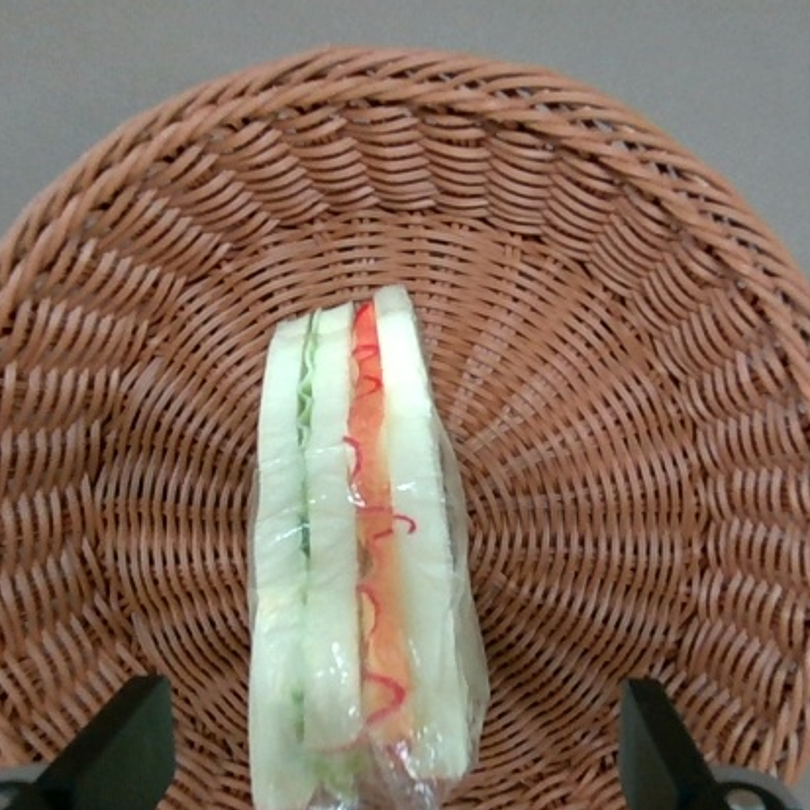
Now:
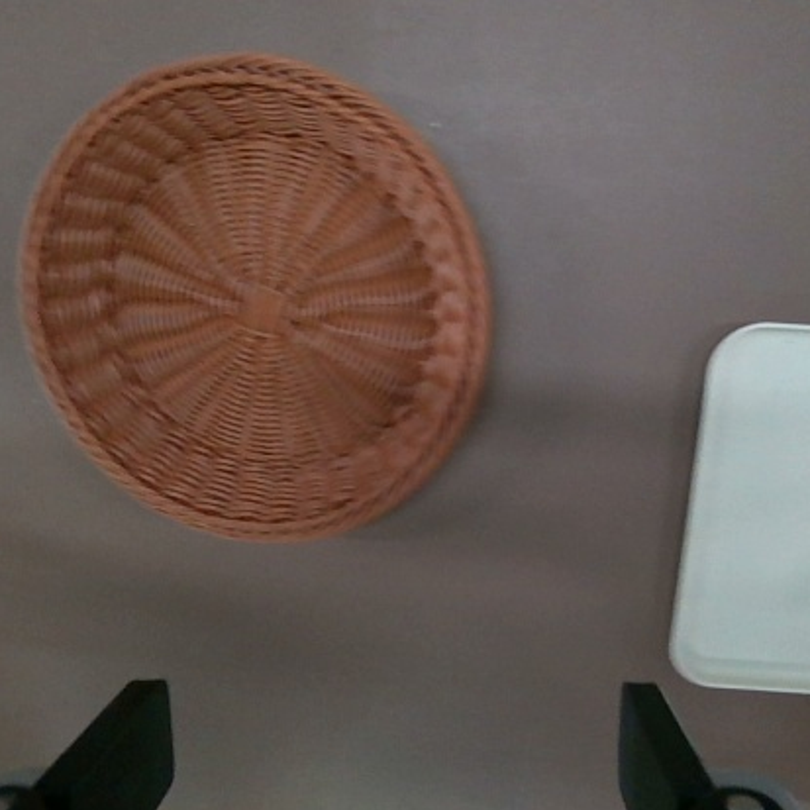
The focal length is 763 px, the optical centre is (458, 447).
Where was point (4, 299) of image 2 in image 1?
out of view
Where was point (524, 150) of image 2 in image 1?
out of view
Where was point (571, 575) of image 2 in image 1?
out of view
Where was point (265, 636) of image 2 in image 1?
out of view
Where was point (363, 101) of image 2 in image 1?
[735, 212]
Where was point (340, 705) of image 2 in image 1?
out of view
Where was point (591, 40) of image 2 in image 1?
out of view
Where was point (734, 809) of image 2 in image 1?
on the gripper
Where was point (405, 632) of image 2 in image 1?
out of view
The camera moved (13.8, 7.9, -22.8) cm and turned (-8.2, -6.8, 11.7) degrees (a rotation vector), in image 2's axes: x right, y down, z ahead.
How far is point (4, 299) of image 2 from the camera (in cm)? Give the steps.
Same point in image 1: out of view, so can't triangulate
Depth ≈ 52.9 cm
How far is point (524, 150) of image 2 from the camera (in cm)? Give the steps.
Same point in image 1: out of view, so can't triangulate
Depth ≈ 47.7 cm
